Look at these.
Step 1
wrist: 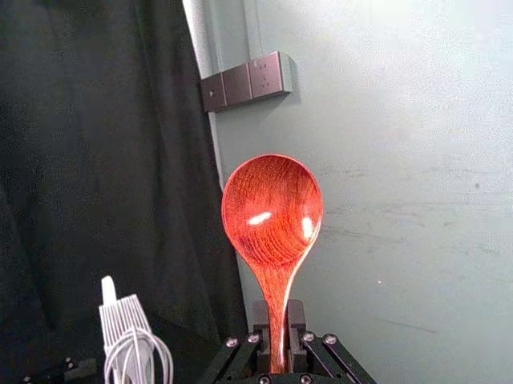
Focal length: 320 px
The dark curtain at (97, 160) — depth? 76.5cm
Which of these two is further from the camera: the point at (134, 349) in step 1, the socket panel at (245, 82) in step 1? The socket panel at (245, 82) in step 1
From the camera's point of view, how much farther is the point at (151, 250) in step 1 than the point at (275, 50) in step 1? 12.8cm
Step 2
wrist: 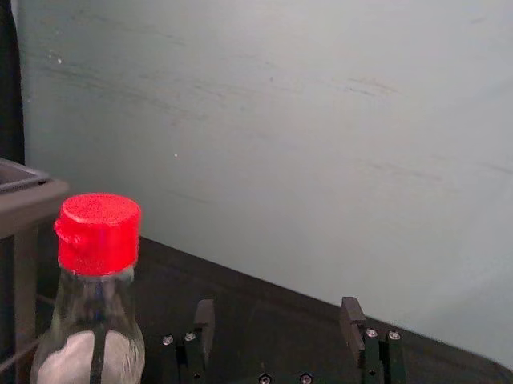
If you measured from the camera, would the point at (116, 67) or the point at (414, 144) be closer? The point at (414, 144)
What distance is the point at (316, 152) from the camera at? 64.9cm
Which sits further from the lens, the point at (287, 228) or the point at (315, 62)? The point at (287, 228)
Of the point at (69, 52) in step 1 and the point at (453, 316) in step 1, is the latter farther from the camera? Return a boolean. False
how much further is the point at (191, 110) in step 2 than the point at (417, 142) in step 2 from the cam 9.1cm
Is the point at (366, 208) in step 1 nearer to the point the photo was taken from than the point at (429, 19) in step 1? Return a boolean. False
